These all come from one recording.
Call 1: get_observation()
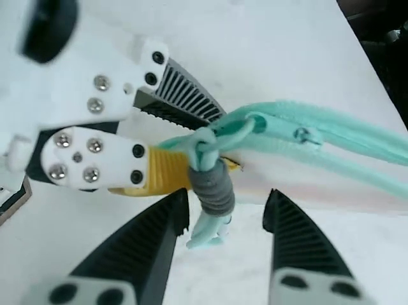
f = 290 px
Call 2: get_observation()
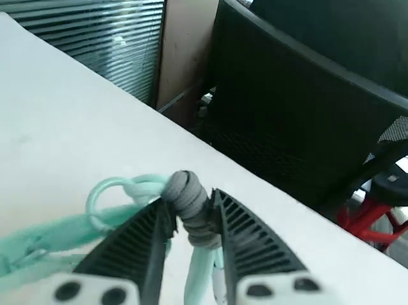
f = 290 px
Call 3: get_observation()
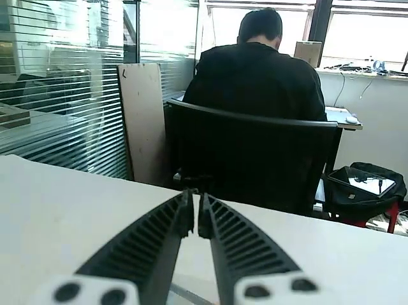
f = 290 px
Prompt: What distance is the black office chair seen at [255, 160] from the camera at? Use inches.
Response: About 35.5 in.

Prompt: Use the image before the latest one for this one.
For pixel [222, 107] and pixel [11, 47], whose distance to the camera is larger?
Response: Pixel [222, 107].

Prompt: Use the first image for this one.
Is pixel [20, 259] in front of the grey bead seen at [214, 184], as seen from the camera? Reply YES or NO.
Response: NO.

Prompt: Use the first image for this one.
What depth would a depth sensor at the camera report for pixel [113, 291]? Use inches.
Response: About 2.9 in.

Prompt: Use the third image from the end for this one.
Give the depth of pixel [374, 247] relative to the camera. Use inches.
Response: About 14.8 in.

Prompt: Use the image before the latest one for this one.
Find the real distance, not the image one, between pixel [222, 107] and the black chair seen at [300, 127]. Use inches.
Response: About 8.1 in.

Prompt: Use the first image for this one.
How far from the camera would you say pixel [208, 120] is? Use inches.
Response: About 6.2 in.

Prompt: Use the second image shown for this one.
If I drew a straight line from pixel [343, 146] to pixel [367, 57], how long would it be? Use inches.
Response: About 7.9 in.

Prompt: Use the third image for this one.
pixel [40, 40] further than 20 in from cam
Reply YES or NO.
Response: YES.

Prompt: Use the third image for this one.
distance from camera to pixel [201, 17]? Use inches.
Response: About 99.6 in.

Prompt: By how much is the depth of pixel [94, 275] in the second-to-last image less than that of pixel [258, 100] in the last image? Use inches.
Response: 35.2 in.

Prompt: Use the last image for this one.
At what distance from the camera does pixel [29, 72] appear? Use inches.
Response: About 40.2 in.

